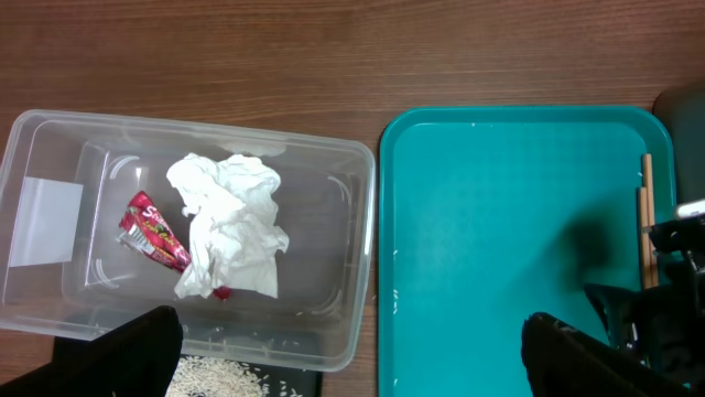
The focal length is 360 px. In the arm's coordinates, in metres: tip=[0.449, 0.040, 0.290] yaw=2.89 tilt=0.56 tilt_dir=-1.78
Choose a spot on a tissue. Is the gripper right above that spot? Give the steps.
Tissue: pixel (226, 188)
Spot straight below the gripper: (358, 266)
Error right in the image ~ -0.130 m
Error up in the image ~ 0.070 m
Image right, in the arm's axes = (cos(yaw), sin(yaw)) = (cos(2.89), sin(2.89)) = (-0.969, 0.249)
Image up, in the arm's axes = (-sin(yaw), cos(yaw)) = (-0.249, -0.969)
Move = error right * image right + error up * image up = -0.130 * (-0.969, 0.249) + 0.070 * (-0.249, -0.969) = (0.109, -0.100) m
New position = tip + move = (0.449, 0.040) + (0.109, -0.100) = (0.558, -0.060) m
Distance to move = sqrt(0.109**2 + (-0.100)**2) = 0.148 m
Lined up (within 0.02 m)? 0.148 >= 0.02, so no
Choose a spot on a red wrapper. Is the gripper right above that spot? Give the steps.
Red wrapper: pixel (148, 237)
Spot straight below the gripper: (358, 266)
Error right in the image ~ -0.209 m
Error up in the image ~ 0.021 m
Image right, in the arm's axes = (cos(yaw), sin(yaw)) = (cos(2.89), sin(2.89)) = (-0.969, 0.249)
Image up, in the arm's axes = (-sin(yaw), cos(yaw)) = (-0.249, -0.969)
Move = error right * image right + error up * image up = -0.209 * (-0.969, 0.249) + 0.021 * (-0.249, -0.969) = (0.197, -0.072) m
New position = tip + move = (0.449, 0.040) + (0.197, -0.072) = (0.646, -0.032) m
Distance to move = sqrt(0.197**2 + (-0.072)**2) = 0.210 m
Lined up (within 0.02 m)? 0.210 >= 0.02, so no
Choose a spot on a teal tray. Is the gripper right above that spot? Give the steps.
Teal tray: pixel (510, 181)
Spot straight below the gripper: (358, 266)
Error right in the image ~ 0.163 m
Error up in the image ~ 0.085 m
Image right, in the arm's axes = (cos(yaw), sin(yaw)) = (cos(2.89), sin(2.89)) = (-0.969, 0.249)
Image up, in the arm's axes = (-sin(yaw), cos(yaw)) = (-0.249, -0.969)
Move = error right * image right + error up * image up = 0.163 * (-0.969, 0.249) + 0.085 * (-0.249, -0.969) = (-0.179, -0.042) m
New position = tip + move = (0.449, 0.040) + (-0.179, -0.042) = (0.270, -0.002) m
Distance to move = sqrt((-0.179)**2 + (-0.042)**2) = 0.184 m
Lined up (within 0.02 m)? 0.184 >= 0.02, so no
